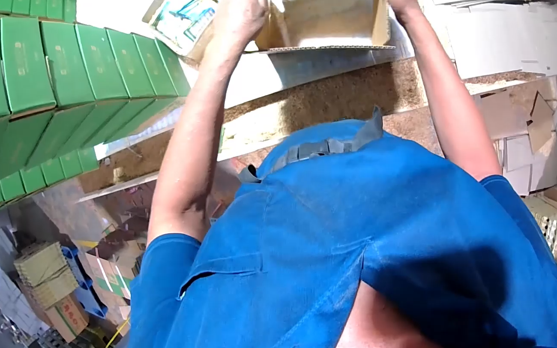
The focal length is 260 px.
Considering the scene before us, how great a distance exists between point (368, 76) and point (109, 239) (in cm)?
161.0

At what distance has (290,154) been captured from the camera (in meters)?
0.31

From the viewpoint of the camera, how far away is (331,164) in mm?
263

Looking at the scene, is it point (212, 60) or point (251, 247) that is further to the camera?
point (212, 60)

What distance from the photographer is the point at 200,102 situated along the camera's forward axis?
1.084 ft

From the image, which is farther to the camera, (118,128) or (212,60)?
(118,128)

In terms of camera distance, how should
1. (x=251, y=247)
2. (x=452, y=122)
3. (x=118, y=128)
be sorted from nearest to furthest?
(x=251, y=247)
(x=452, y=122)
(x=118, y=128)

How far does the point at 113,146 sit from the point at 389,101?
888 millimetres

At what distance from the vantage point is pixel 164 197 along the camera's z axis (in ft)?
1.06

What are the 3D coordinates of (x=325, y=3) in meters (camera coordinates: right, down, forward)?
(0.119, -0.441, 0.570)

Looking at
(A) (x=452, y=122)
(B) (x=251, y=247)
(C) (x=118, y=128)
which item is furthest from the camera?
(C) (x=118, y=128)

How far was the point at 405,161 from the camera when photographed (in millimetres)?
234

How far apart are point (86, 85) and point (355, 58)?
59.7 cm

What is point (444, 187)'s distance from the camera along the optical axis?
0.620 feet

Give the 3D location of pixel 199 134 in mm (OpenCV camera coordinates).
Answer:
(-104, -51, 334)

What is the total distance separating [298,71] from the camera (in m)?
0.62

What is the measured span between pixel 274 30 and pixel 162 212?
0.53 meters

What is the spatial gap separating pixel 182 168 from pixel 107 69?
0.29 m

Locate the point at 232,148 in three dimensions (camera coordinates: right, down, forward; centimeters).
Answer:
(-13.9, -7.6, 78.7)

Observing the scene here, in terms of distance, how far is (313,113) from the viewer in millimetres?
671

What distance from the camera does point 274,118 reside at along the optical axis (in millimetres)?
723

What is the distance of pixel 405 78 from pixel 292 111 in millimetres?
322

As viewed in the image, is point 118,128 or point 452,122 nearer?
point 452,122
